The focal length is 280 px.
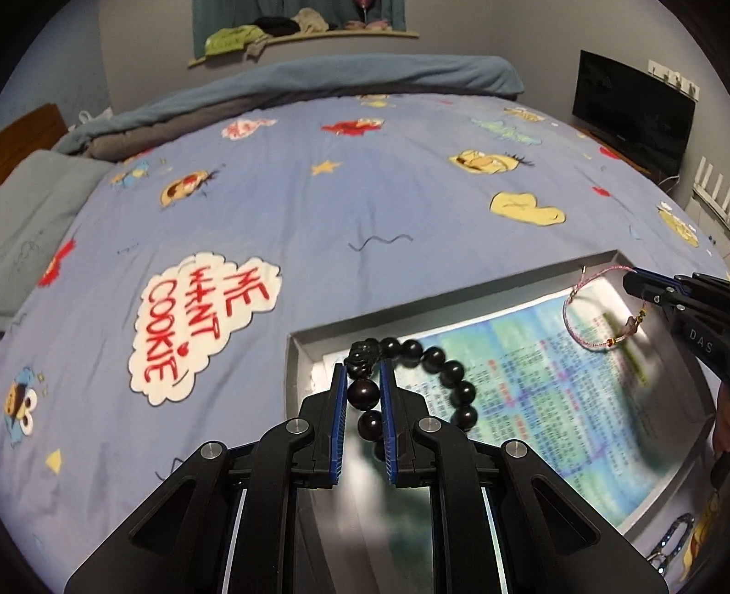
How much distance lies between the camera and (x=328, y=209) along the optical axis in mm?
294

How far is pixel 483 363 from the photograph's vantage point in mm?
169

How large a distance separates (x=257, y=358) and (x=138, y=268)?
0.712ft

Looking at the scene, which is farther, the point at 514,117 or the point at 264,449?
the point at 514,117

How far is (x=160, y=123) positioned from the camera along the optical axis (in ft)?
1.97

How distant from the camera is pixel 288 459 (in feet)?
0.20

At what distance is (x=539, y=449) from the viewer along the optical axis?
127 millimetres

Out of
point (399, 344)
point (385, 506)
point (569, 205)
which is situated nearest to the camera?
point (385, 506)

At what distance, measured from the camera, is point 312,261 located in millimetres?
241

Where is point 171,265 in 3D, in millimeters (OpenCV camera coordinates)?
(-206, -34, 250)

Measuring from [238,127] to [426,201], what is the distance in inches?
22.49

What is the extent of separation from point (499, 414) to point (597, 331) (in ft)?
0.39

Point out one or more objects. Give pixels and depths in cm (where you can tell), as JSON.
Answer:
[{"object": "dark bead bracelet", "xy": [411, 384]}, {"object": "grey tray", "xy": [301, 361], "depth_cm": 16.2}]

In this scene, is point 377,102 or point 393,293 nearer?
point 393,293

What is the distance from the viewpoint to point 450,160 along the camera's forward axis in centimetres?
37.3

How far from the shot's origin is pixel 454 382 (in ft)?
0.51

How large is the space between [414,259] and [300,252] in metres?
0.10

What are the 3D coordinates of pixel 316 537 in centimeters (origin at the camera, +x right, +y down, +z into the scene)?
(-2.2, 10.9, 9.3)
